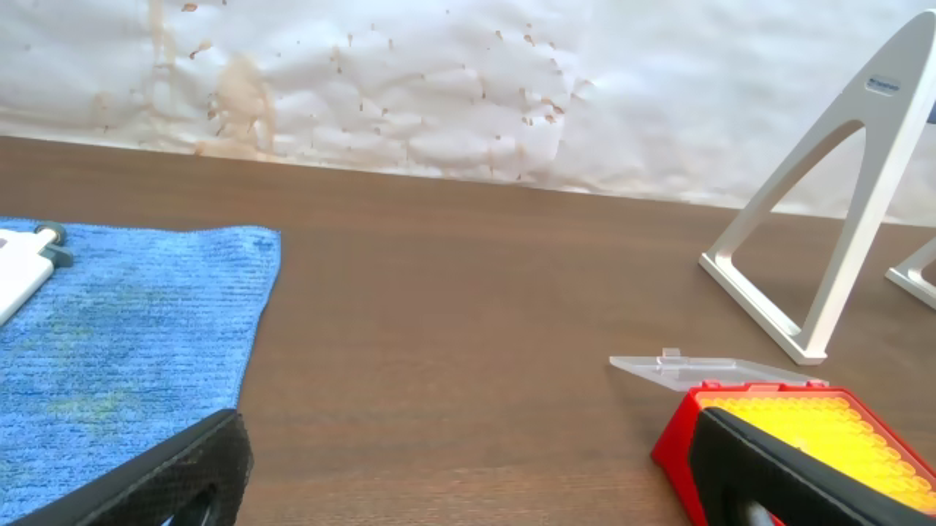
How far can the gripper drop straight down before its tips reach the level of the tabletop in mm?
I'd estimate 168 mm.
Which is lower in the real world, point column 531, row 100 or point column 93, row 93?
It's point column 93, row 93.
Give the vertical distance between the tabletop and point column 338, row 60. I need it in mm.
Its height is 128 mm.
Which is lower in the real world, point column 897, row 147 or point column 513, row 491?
Point column 513, row 491 is lower.
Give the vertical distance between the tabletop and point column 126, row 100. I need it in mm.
Its height is 54 mm.
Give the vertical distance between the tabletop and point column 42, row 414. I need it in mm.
It's 0 mm up.
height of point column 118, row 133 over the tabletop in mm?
It's 15 mm up.
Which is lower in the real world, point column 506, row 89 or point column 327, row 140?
Point column 327, row 140 is lower.
